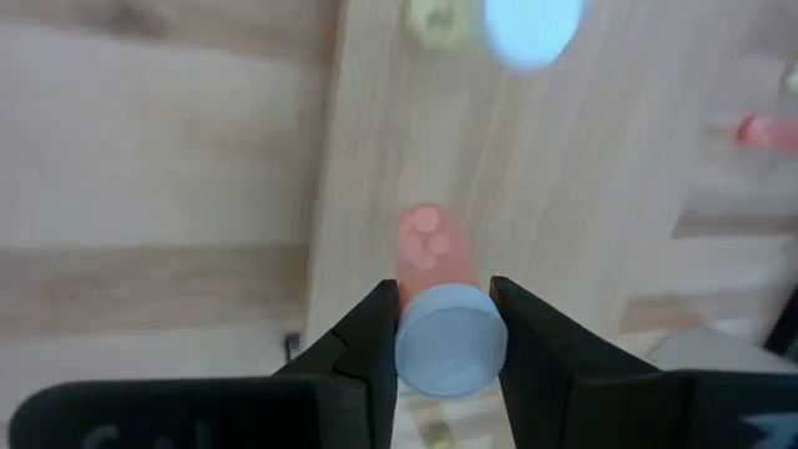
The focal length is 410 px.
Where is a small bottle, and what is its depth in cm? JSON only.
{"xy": [453, 329], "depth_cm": 8.2}
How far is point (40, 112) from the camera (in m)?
0.152
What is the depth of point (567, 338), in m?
0.070
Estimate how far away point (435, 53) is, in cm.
14.5
